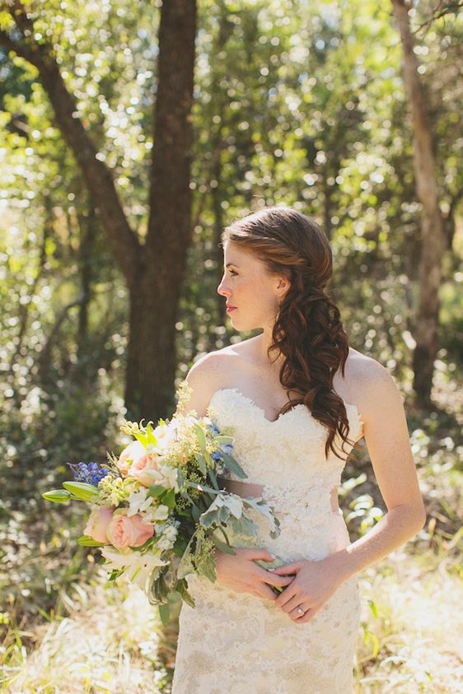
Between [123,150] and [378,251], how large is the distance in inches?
196

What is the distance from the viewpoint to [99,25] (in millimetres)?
8016

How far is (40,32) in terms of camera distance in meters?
5.54

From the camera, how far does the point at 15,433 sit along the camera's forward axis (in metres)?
7.05

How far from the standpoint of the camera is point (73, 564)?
15.4ft

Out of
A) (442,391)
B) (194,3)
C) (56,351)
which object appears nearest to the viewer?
(194,3)

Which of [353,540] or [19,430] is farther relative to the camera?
[19,430]

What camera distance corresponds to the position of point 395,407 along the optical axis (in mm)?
2289

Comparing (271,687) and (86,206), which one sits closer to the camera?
(271,687)

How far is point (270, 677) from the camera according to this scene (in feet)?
7.30

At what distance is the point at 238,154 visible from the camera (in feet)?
31.0

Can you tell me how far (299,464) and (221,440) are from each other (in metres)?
0.39

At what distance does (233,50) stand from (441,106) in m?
2.86

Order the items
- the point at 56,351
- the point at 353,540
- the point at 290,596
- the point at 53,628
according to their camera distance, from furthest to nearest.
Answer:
1. the point at 56,351
2. the point at 353,540
3. the point at 53,628
4. the point at 290,596

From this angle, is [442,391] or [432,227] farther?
[442,391]

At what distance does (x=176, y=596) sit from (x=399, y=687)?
1932mm

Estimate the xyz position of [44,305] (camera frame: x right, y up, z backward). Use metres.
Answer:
(-2.34, 0.52, -8.84)

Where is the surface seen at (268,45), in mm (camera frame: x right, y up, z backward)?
(479, 3852, -9008)

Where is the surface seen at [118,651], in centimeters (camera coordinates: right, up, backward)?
(-61, -164, -380)

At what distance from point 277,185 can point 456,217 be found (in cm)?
1023

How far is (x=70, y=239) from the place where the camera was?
972cm

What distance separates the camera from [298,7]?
9.83 meters

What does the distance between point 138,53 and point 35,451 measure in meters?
5.40
